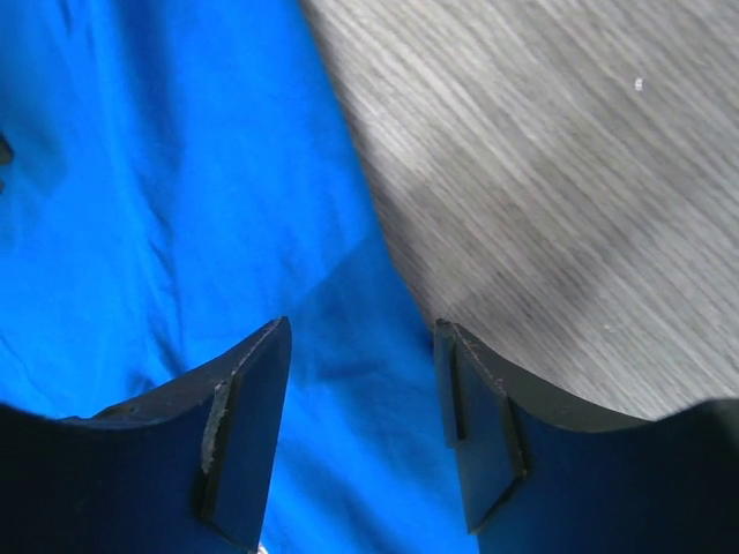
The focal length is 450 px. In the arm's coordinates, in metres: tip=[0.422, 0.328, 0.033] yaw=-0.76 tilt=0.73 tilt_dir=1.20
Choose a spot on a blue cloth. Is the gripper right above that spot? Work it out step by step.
Blue cloth: pixel (186, 202)
Spot straight below the gripper: (371, 322)
Gap right in the image ≈ -0.074 m
Gap up in the image ≈ 0.040 m
Image right, in the arm's axes = (cos(yaw), sin(yaw)) = (cos(-0.76), sin(-0.76)) = (0.725, -0.689)
Image up, in the arm's axes = (-sin(yaw), cos(yaw)) = (0.689, 0.725)
Move = gap right × image right + gap up × image up = -0.074 × (0.725, -0.689) + 0.040 × (0.689, 0.725) = (-0.026, 0.080) m
Goal = tip + move = (0.422, 0.328) + (-0.026, 0.080) = (0.396, 0.408) m
Distance to move = √((-0.026)² + 0.080²) = 0.084 m
Lined up (within 0.02 m)? 0.084 ≥ 0.02, so no
